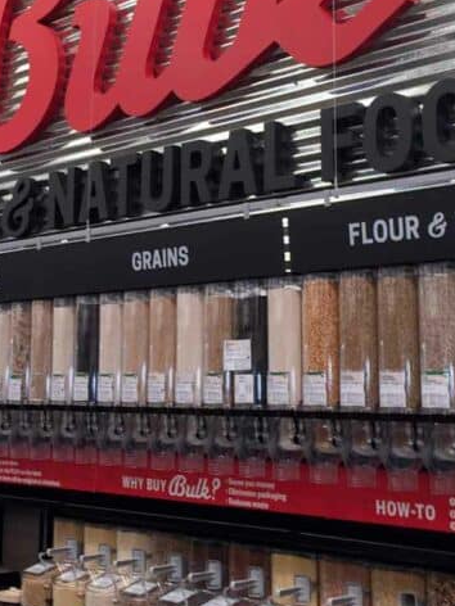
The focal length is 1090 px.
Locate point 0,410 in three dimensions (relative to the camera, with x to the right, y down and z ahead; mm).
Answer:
(-779, 367, 3732)

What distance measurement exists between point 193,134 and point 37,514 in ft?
5.12

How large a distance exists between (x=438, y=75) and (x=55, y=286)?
1298mm

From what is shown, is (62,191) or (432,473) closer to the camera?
(432,473)

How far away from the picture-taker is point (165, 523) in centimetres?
339

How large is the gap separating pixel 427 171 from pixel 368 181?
0.21 m

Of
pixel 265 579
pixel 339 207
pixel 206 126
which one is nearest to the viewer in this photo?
pixel 339 207

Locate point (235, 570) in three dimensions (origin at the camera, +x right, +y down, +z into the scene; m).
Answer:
(0.02, 0.76, 3.17)

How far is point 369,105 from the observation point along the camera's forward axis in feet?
10.5

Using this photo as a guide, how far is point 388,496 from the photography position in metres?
2.78

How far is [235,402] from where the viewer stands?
2.91 meters

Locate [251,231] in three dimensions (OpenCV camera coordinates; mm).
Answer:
(60, -184, 2797)

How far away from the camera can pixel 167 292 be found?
316cm

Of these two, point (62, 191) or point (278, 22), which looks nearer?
point (278, 22)

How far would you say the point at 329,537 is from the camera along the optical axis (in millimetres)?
2963

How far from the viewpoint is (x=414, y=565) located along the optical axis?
277 centimetres

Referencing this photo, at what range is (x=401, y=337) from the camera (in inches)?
103

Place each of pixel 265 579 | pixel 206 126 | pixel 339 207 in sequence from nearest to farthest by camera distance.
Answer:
pixel 339 207
pixel 265 579
pixel 206 126

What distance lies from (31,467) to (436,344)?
5.87ft

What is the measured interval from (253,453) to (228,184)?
991 mm

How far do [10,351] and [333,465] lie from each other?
1.31m

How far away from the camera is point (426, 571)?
9.02 feet
